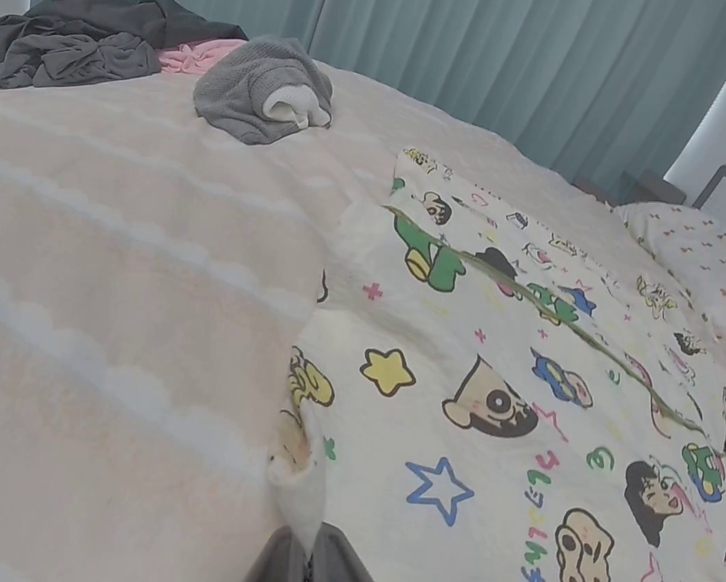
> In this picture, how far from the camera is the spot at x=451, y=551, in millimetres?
93 mm.
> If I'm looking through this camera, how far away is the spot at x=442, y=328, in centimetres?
16.1 cm.
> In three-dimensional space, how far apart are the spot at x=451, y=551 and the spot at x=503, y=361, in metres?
0.097 m.
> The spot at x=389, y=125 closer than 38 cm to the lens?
No.
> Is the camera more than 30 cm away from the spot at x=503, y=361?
No.
